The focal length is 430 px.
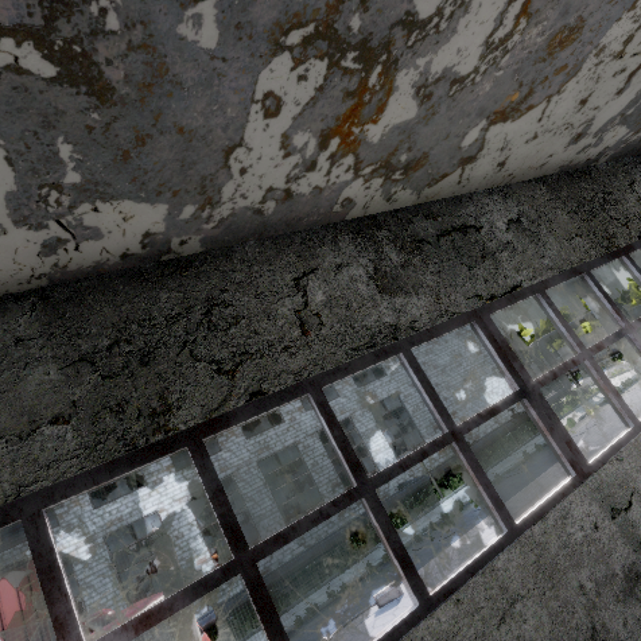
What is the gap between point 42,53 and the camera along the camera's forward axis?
255cm

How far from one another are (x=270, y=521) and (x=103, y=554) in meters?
8.93

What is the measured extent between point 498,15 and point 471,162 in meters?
2.31

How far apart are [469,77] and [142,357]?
14.2 feet

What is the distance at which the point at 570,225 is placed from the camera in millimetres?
7496

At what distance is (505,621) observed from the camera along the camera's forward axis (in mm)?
3966

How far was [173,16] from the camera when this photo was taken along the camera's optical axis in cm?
271

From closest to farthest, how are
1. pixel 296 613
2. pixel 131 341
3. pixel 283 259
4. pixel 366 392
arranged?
pixel 131 341
pixel 283 259
pixel 296 613
pixel 366 392

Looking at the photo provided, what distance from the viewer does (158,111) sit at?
126 inches

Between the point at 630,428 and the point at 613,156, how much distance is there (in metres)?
6.10

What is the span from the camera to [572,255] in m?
7.11

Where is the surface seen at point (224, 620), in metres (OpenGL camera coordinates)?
(-4.32, -13.53, -18.90)

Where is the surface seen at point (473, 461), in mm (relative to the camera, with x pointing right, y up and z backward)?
(1727, -1593, -4739)

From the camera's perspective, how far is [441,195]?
662 cm

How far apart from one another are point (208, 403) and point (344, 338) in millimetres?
1683

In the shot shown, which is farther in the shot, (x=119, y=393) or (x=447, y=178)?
(x=447, y=178)

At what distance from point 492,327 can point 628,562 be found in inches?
122

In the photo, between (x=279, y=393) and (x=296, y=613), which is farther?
(x=296, y=613)

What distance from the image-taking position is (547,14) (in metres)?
4.26

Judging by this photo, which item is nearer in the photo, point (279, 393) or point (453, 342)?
point (279, 393)

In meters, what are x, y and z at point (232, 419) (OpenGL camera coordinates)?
(-0.85, -0.97, -4.16)

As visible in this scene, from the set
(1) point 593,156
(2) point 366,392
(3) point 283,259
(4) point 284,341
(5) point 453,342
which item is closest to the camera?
(4) point 284,341

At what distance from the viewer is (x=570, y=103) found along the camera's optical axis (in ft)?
19.8
